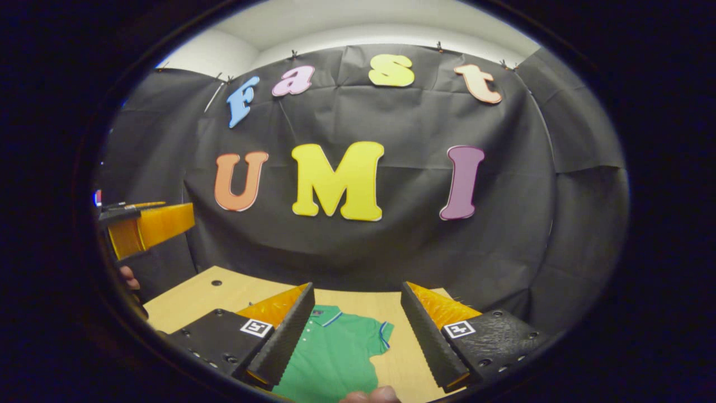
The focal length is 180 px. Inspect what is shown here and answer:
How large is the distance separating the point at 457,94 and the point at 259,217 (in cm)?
98.2

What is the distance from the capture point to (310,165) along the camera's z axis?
0.63 metres

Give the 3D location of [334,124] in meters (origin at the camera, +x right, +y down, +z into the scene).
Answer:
(-0.074, -0.389, 0.583)

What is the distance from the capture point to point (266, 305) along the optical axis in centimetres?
9.7

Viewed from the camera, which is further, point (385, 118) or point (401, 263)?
point (401, 263)

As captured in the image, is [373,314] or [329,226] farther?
[329,226]

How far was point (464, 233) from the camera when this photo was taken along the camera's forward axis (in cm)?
58.7

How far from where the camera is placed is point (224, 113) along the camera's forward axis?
63.9 cm

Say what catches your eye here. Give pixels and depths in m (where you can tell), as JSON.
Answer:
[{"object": "unfolded shirt", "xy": [335, 358]}, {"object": "bench", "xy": [224, 294], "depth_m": 0.527}]

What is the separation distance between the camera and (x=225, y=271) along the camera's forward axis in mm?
742

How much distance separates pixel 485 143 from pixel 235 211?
41.62 inches

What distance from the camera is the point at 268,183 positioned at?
67.5 centimetres

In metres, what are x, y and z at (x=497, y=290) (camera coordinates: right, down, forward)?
(0.586, 0.333, 0.530)

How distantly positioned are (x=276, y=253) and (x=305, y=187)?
1.114 ft

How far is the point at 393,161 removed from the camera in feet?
1.89

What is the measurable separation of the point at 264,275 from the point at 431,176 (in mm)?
850

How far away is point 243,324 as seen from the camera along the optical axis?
62 mm

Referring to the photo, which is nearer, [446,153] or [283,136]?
[446,153]
